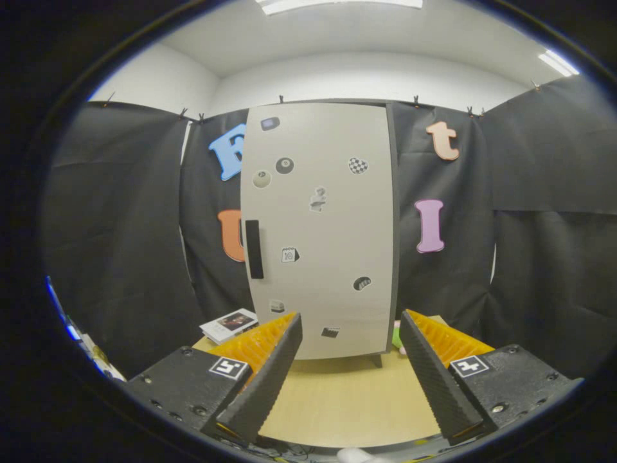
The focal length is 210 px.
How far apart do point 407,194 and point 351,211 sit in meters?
0.717

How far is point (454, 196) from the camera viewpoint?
36.01 inches

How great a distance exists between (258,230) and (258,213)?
4.1 cm

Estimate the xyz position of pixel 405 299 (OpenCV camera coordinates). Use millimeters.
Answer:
(523, 436, 1017)

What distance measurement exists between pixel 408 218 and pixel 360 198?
0.695 metres

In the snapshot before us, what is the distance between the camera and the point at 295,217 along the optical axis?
1.415ft

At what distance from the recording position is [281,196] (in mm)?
430

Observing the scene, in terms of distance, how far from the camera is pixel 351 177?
0.419 metres

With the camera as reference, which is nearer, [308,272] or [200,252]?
[308,272]

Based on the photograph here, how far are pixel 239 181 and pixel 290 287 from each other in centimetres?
87.7

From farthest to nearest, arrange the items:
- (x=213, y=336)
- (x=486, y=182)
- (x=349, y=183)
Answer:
(x=486, y=182), (x=213, y=336), (x=349, y=183)

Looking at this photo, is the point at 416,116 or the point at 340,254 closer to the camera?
the point at 340,254

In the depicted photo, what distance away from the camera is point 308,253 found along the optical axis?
17.15 inches

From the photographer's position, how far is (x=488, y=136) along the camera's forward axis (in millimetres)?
780

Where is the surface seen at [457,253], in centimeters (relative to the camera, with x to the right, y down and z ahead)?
(80.5, 13.0, 93.2)

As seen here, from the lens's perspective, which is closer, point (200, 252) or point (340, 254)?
point (340, 254)

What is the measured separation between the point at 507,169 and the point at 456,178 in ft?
1.064

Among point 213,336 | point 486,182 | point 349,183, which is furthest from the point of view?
point 486,182

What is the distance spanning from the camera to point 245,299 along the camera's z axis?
1131 mm

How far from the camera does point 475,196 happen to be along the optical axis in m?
0.889

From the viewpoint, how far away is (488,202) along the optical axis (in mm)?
863

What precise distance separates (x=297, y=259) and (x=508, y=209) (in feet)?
3.665

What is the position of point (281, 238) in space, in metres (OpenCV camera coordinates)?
(-0.057, 0.016, 0.437)
